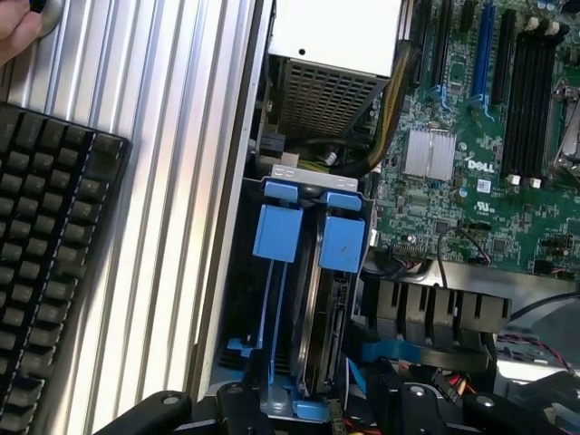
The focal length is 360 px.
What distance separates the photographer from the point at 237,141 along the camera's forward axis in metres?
0.163

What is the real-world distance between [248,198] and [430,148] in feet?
0.674

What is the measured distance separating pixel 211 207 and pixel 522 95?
0.309m

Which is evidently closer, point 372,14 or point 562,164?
point 372,14

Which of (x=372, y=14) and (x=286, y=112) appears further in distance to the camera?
(x=286, y=112)

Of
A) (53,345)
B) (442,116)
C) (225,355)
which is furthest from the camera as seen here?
(442,116)

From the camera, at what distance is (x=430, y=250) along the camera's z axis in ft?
1.054

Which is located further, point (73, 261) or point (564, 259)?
point (564, 259)

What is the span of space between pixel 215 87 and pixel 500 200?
288 mm

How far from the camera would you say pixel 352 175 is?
250 millimetres

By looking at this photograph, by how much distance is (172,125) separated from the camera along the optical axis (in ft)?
1.089

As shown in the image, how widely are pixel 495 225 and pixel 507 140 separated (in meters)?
0.080

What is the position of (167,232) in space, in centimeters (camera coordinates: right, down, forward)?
(-11.3, 1.0, 33.0)

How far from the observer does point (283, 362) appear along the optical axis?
21.3 centimetres

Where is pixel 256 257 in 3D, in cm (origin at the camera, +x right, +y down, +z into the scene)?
(-1.9, 2.0, 20.1)

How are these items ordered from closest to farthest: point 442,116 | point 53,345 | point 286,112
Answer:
1. point 286,112
2. point 53,345
3. point 442,116

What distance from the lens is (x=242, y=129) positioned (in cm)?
16.3

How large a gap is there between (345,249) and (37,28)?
0.334 m

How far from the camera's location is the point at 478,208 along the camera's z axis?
0.327 m

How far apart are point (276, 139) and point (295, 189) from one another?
37mm

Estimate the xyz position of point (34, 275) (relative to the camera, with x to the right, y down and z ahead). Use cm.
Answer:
(-20.2, 4.3, 28.0)

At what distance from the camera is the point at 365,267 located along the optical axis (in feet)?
1.042

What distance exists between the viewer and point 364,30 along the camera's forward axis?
0.573 ft
